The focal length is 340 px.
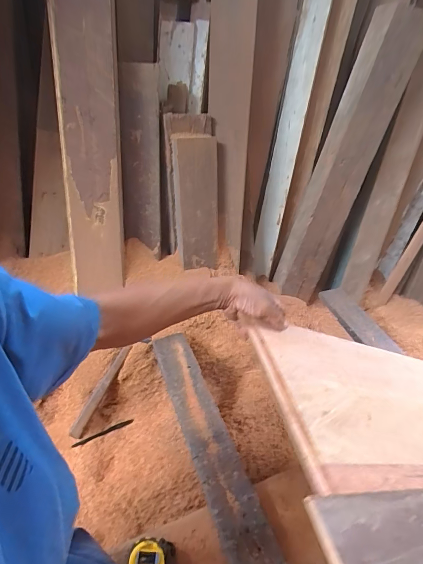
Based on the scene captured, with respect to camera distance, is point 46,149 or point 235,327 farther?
point 235,327

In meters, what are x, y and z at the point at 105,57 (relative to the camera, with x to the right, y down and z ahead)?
(-0.220, -0.467, 0.710)

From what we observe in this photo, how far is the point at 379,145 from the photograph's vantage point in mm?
1044

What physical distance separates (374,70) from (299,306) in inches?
29.11

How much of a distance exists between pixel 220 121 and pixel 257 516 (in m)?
1.04

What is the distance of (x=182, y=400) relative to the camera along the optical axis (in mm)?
752

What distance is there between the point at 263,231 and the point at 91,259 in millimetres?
576

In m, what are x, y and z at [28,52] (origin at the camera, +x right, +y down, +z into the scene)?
(-0.383, -0.480, 0.714)

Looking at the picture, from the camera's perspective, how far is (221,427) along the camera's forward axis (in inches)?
28.03

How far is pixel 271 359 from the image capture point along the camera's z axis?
508 mm

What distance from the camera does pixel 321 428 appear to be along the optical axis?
440 mm

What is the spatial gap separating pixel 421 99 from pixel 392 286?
2.225 ft

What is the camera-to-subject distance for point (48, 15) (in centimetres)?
66.0

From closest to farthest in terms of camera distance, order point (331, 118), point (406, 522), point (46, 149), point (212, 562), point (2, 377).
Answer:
point (2, 377), point (406, 522), point (212, 562), point (46, 149), point (331, 118)

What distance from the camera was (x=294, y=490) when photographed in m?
0.65

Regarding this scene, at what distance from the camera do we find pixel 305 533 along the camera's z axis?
1.949 ft

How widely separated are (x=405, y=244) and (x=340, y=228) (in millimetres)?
425

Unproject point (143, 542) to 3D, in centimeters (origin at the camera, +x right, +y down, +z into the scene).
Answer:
(-10.7, 41.1, 53.9)

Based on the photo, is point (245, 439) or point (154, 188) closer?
point (245, 439)

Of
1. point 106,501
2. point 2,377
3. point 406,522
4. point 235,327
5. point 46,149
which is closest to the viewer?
point 2,377

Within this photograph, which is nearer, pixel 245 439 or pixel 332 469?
pixel 332 469

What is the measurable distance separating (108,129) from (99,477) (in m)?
0.76

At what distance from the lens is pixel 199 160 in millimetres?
895
